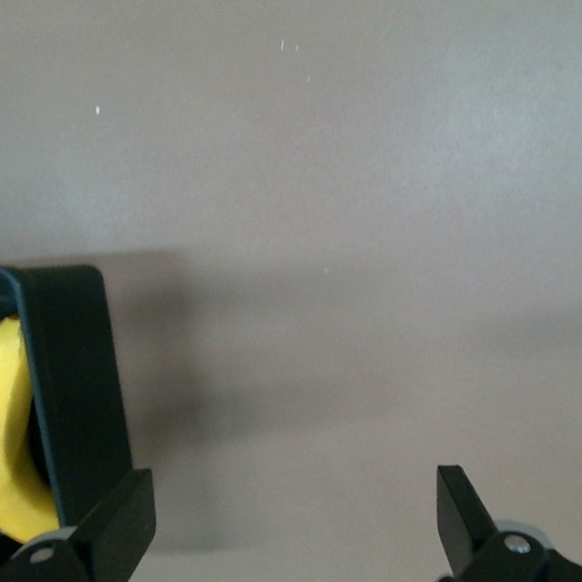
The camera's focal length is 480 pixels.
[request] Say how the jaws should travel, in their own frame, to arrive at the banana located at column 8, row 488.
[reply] left: 22.8cm, down: 10.3cm, forward: 18.6cm
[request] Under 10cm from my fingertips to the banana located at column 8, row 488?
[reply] no
